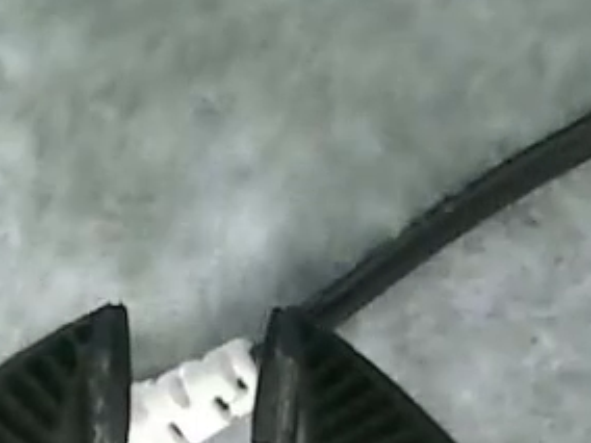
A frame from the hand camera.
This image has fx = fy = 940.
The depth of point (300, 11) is eleven centimetres.
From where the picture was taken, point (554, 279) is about thirteen centimetres away.
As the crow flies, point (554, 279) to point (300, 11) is five centimetres.
